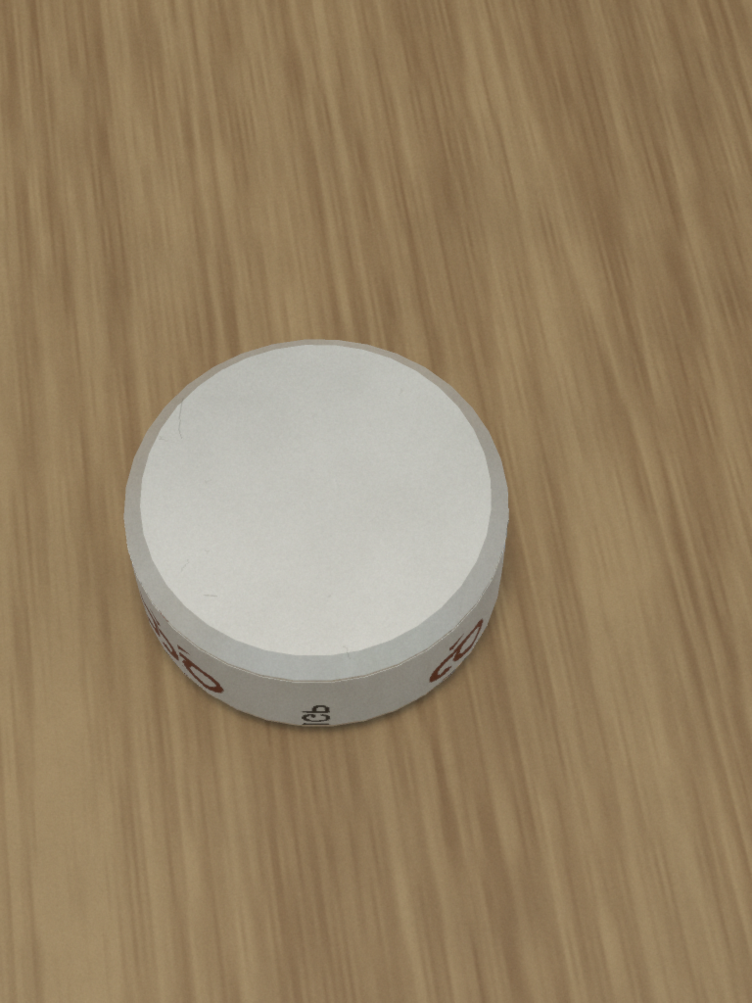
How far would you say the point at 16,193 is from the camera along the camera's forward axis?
49.5 cm

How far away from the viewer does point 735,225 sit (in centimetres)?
48.9

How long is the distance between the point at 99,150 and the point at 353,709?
0.582 feet

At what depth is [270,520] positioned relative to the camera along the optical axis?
411 mm

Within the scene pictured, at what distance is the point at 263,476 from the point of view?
41.6cm

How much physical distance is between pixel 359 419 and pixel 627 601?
0.252 ft

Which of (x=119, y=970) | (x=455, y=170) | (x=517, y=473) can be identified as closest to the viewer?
(x=119, y=970)

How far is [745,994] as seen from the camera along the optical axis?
0.40m

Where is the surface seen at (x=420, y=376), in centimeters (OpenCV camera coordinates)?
(1.0, -2.8, 42.8)

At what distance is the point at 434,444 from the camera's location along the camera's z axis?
419 mm

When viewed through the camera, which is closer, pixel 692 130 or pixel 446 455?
pixel 446 455

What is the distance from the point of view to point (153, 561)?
1.333ft

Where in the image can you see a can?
(317, 531)

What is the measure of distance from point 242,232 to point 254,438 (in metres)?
0.09

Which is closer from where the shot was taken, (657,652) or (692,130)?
(657,652)

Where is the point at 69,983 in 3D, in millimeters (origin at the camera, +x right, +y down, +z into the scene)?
(-65, 102, 400)

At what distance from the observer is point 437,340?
473 millimetres

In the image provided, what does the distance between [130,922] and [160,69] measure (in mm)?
234
